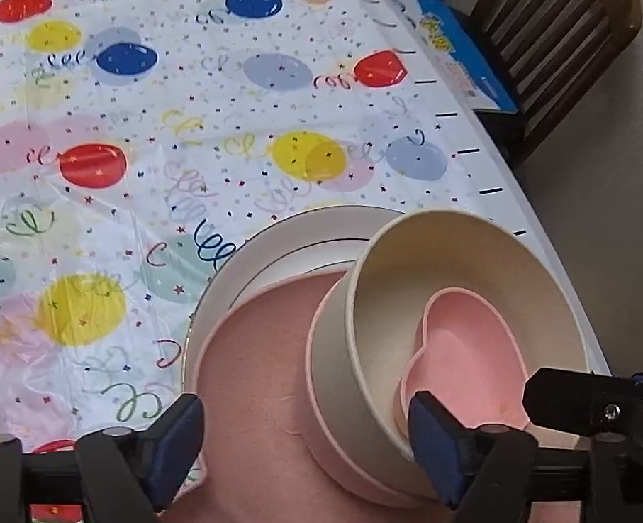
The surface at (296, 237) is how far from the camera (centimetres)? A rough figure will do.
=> The distance between the lens and the surface at (296, 237) is 29 cm.
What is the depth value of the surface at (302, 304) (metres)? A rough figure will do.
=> The surface at (302, 304) is at a depth of 0.26 m.
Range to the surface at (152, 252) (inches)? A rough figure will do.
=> Measured from the camera, the surface at (152, 252) is 12 in away.
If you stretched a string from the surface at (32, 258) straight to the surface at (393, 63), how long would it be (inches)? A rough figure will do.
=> The surface at (32, 258) and the surface at (393, 63) sit about 12 in from each other.
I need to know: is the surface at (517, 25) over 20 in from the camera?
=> yes
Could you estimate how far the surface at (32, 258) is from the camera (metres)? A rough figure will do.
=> Seen from the camera, the surface at (32, 258) lies at a depth of 0.27 m.
